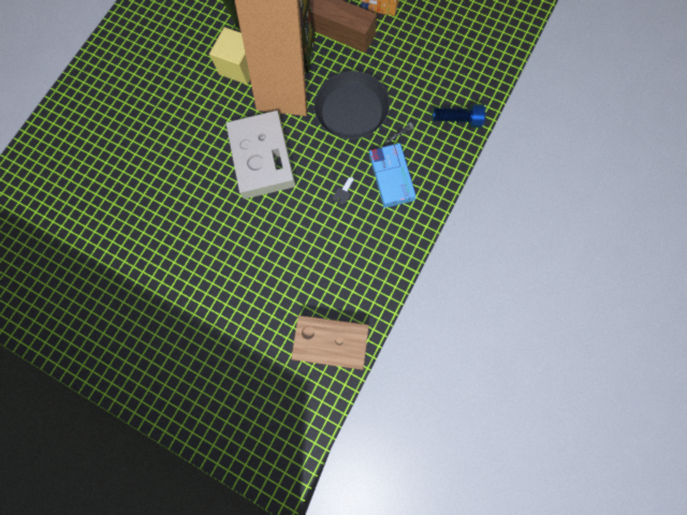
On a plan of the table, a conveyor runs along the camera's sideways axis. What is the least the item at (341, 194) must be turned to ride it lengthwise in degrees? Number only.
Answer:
60
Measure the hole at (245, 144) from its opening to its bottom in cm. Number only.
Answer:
0.4
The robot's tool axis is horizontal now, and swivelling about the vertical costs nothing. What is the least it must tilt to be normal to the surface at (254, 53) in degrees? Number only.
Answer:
19
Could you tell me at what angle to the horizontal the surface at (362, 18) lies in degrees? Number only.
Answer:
0
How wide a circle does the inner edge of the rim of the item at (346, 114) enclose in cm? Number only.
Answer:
10.3
